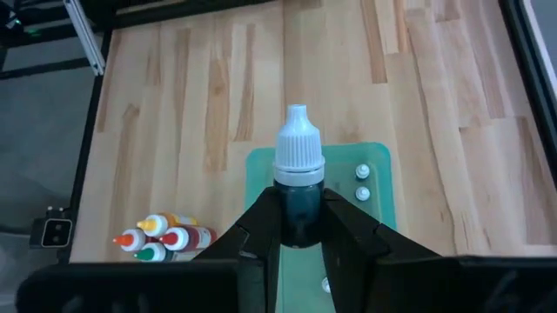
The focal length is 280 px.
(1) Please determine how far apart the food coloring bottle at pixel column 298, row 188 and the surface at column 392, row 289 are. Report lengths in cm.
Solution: 4.3 cm
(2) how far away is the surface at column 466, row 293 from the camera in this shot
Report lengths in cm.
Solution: 3.6 cm
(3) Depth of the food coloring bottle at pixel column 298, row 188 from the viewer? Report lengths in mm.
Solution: 91 mm
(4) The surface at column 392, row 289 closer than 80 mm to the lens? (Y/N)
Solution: Y
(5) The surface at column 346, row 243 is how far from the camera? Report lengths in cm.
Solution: 7.4 cm
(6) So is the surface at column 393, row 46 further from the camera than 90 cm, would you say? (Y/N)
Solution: N
